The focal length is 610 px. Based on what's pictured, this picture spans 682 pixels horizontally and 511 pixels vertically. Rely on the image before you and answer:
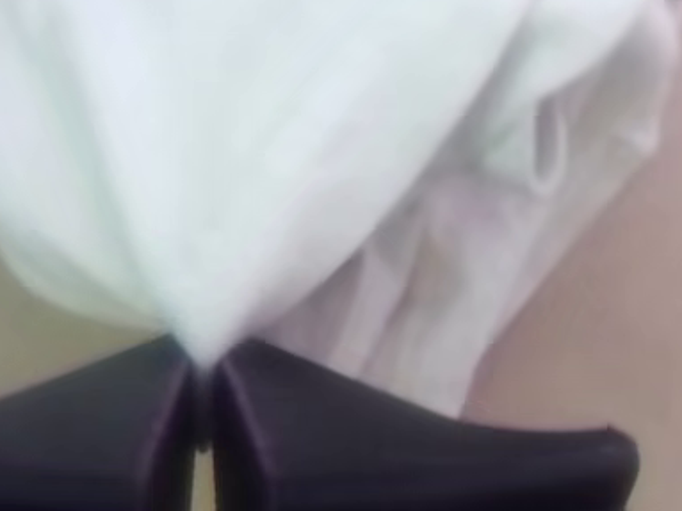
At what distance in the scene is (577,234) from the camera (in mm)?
164

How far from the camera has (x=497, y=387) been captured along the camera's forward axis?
6.90 inches

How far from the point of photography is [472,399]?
0.579 feet

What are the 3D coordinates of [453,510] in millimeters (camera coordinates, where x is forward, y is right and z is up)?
(43, 9, -19)

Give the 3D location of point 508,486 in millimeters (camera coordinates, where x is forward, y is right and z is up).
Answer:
(44, 14, -18)

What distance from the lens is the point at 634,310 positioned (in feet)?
0.55

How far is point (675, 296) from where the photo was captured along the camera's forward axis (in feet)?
0.54

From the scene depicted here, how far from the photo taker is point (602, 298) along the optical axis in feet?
0.55

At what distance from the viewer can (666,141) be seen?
16.1cm

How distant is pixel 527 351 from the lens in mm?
173

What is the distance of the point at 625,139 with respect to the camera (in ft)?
0.51

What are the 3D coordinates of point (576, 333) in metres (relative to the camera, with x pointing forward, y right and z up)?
(0.171, 0.070, -0.024)
